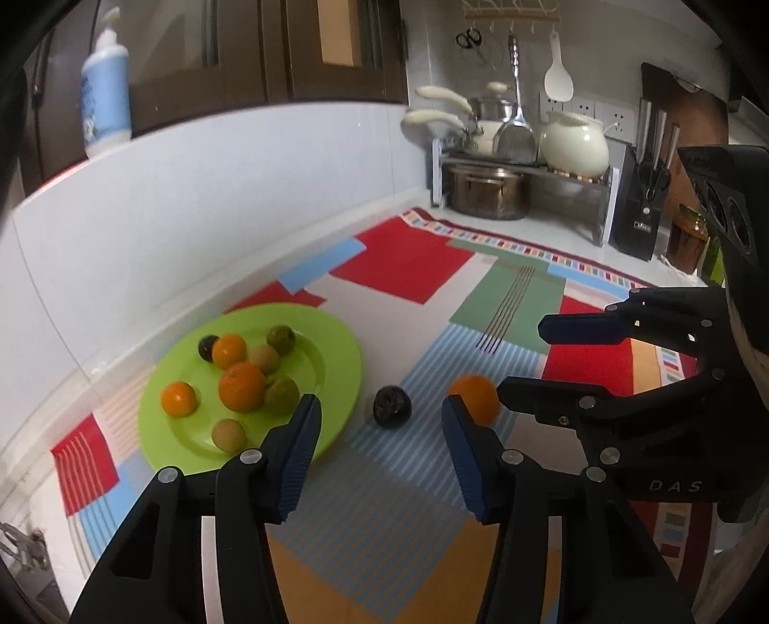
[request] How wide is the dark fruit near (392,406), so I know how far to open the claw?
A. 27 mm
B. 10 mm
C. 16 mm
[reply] A
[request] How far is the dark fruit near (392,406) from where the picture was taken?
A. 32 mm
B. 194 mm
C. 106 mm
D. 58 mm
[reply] B
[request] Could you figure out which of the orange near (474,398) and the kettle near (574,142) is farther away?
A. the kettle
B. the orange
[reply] A
